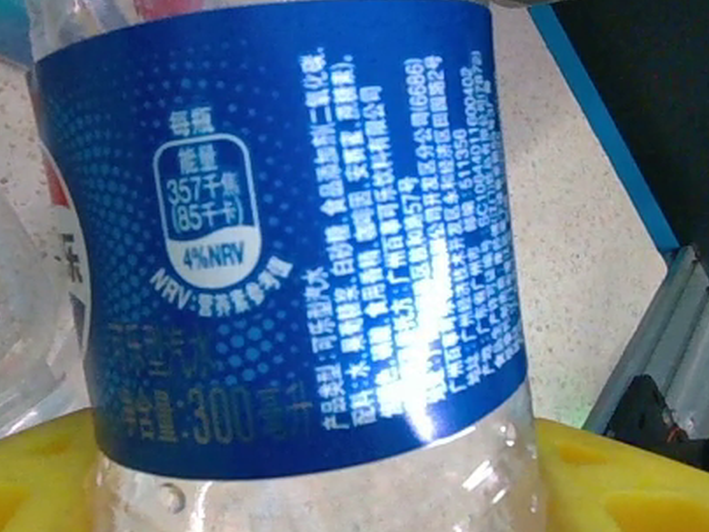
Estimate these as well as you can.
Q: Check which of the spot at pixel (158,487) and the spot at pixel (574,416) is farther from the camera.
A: spot at pixel (574,416)
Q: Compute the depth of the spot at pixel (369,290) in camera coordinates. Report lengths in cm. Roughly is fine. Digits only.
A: 6
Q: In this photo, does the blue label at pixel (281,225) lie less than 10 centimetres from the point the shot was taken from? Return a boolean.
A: True
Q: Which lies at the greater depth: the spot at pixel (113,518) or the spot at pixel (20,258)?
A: spot at pixel (20,258)
